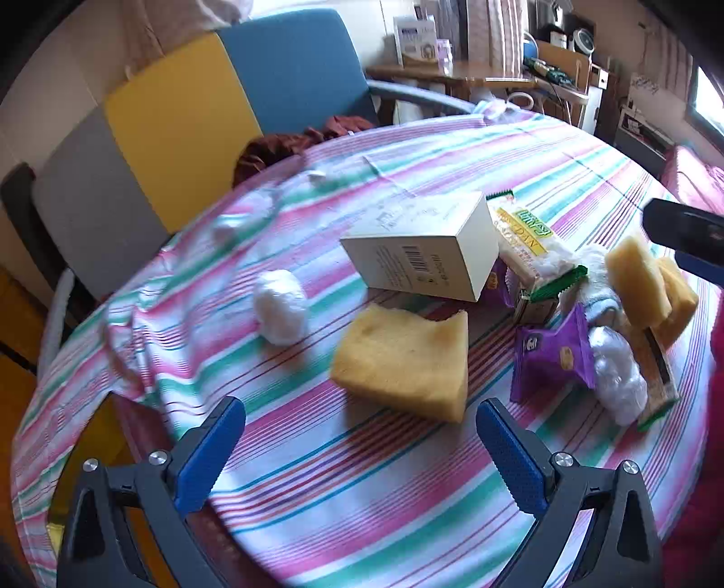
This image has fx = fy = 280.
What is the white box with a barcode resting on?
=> The table with the striped cloth
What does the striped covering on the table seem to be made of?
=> Fabric or cloth
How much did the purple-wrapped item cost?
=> Can't tell from the photo
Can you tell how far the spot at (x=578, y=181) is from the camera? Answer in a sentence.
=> The spot at (x=578, y=181) is at a depth of 27.7 centimeters.
